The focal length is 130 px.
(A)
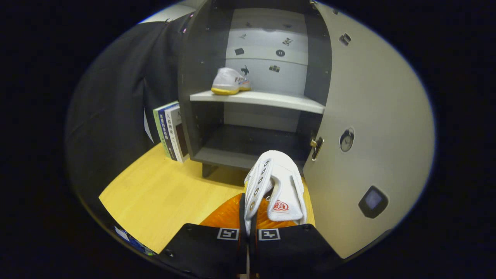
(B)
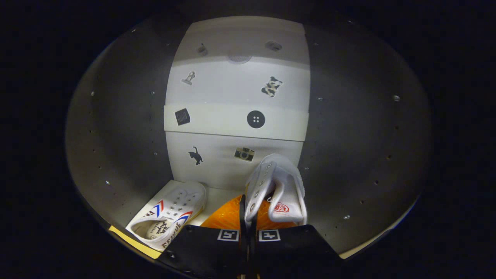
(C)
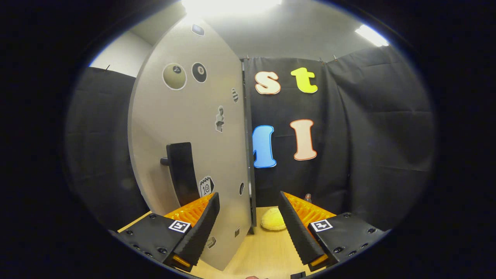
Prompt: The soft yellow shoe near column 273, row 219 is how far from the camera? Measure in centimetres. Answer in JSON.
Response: {"value_cm": 53.7}

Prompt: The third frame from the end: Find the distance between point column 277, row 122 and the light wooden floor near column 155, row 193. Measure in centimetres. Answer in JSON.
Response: {"value_cm": 59.1}

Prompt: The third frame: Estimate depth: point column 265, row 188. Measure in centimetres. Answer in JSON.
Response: {"value_cm": 86.2}

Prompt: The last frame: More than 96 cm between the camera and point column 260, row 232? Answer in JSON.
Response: {"value": false}

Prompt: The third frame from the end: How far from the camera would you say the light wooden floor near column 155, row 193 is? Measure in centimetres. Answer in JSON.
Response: {"value_cm": 32.2}

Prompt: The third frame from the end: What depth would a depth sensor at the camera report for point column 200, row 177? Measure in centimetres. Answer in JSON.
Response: {"value_cm": 42.5}

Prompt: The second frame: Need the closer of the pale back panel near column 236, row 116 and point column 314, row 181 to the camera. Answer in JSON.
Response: {"value": "point column 314, row 181"}

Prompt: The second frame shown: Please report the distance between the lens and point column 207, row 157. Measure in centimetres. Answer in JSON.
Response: {"value_cm": 28.2}

